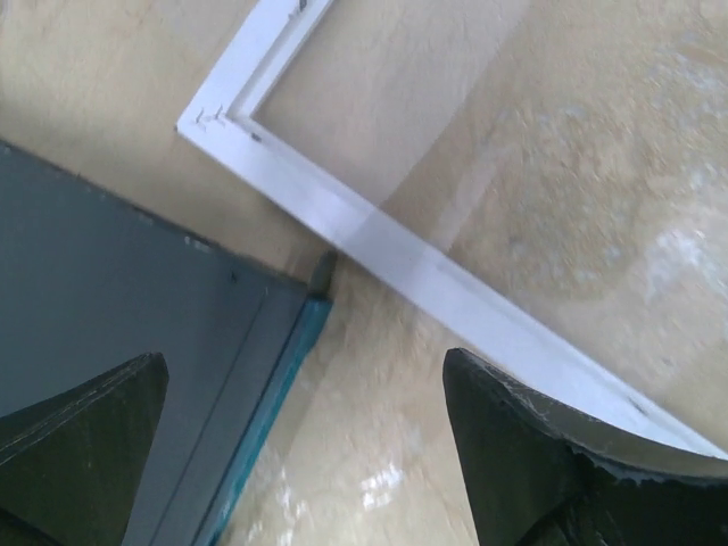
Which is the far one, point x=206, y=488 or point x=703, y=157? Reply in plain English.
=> Point x=703, y=157, it's more distant.
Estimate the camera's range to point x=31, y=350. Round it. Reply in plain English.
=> I'd estimate 8 inches.
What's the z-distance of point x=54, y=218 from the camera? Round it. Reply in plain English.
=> The camera is 8 inches from point x=54, y=218.
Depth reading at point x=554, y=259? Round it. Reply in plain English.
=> Looks like 9 inches.
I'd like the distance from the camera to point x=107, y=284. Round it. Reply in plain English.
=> Somewhere near 8 inches.
